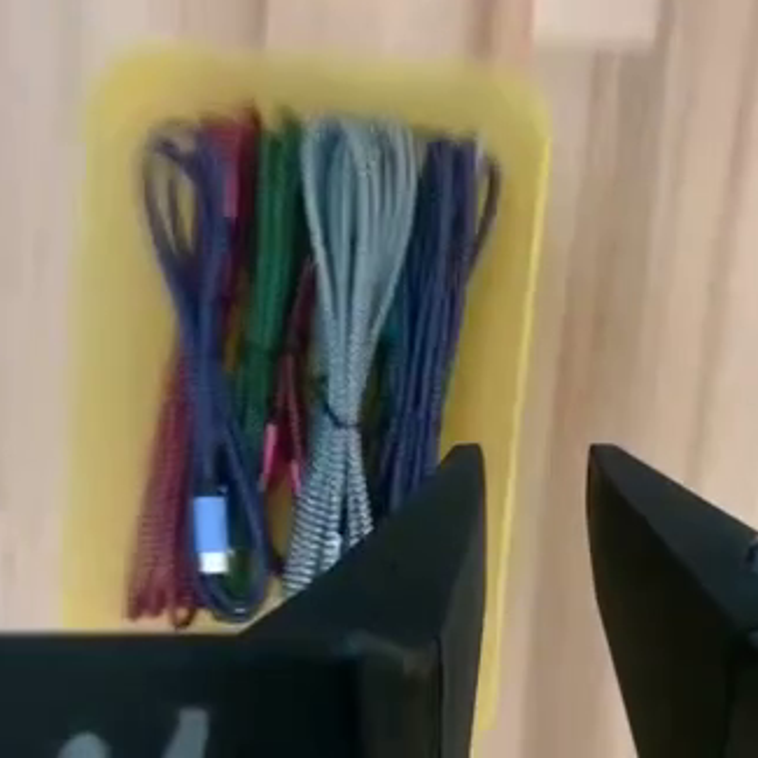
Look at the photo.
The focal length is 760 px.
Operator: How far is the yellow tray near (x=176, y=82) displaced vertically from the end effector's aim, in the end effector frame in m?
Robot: Up by 0.049 m
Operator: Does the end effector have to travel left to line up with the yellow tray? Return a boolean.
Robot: True
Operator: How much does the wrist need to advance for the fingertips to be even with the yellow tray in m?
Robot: Around 0.170 m
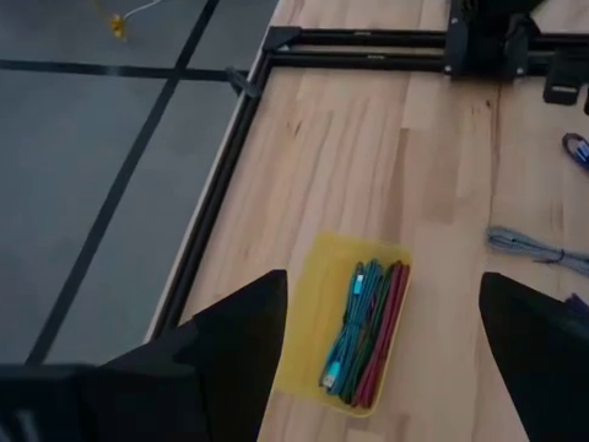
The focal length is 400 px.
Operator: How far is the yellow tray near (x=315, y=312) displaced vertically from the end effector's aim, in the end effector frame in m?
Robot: Down by 0.225 m
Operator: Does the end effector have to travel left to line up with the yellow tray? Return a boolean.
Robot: True
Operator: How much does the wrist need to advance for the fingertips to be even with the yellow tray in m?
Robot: Around 0.346 m
